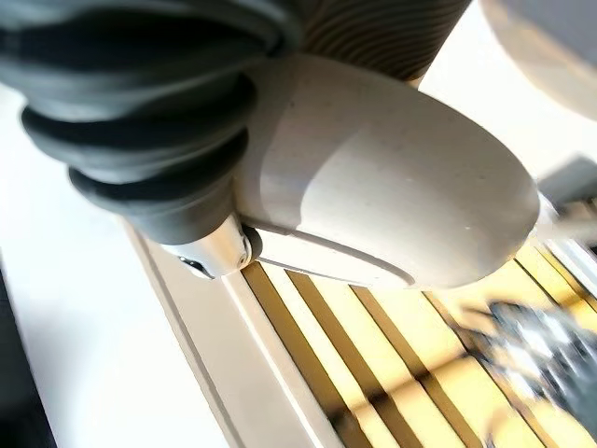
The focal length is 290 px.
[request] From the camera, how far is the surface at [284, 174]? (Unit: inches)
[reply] around 3.1 inches
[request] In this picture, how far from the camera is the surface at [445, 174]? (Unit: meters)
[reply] around 0.079 meters
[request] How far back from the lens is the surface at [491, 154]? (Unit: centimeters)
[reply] around 8.0 centimeters
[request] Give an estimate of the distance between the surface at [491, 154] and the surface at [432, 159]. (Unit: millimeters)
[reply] around 19 millimeters
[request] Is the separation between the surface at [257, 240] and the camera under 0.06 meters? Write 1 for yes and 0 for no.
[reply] 0
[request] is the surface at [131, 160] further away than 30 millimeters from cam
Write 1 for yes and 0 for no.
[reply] 1
